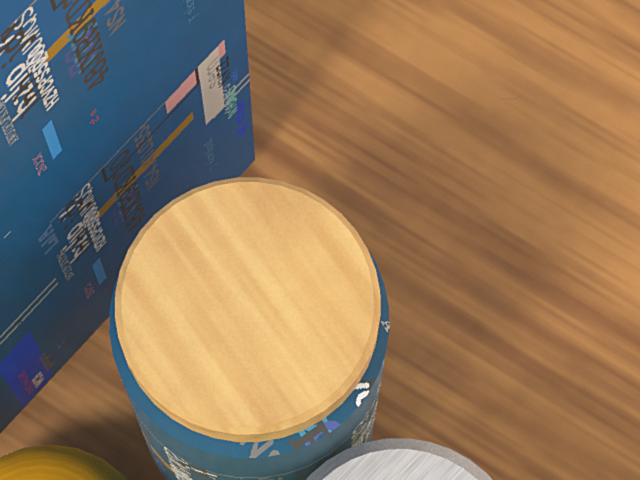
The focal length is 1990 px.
What's the distance from my viewpoint to the jar at <249, 332>?
a) 55.4 cm
b) 115.9 cm
c) 242.1 cm
Answer: a) 55.4 cm
Distance of the surface at <12, 401> from the lens?
a) 106.4 cm
b) 68.2 cm
Answer: b) 68.2 cm
Quick one: depth of the surface at <329, 476>?
a) 100.2 cm
b) 58.4 cm
Answer: b) 58.4 cm
Does the surface at <159, 251> lie farther from the camera than the surface at <539, 358>?
a) No
b) Yes
Answer: a) No
How far into the scene is the surface at <459, 132>, counting from the camera?
a) 73.2 cm
b) 150.9 cm
Answer: a) 73.2 cm
the depth at the surface at <268, 387>?
a) 240.7 cm
b) 55.0 cm
c) 26.3 cm
d) 115.1 cm
Answer: b) 55.0 cm
In this picture, how far from the camera is the surface at <71, 187>?
a) 57.7 cm
b) 28.0 cm
Answer: a) 57.7 cm
